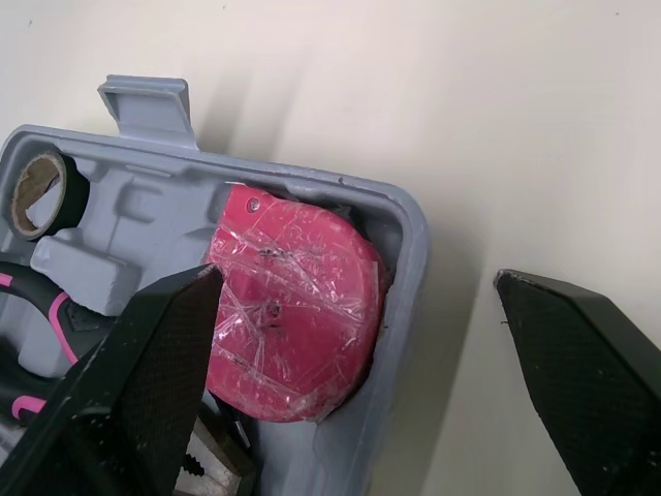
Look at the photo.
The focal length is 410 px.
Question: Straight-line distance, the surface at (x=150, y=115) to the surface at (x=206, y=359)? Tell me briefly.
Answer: The surface at (x=206, y=359) lies at a distance from the surface at (x=150, y=115) of about 3.5 inches.

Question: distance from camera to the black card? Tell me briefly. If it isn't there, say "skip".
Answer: skip

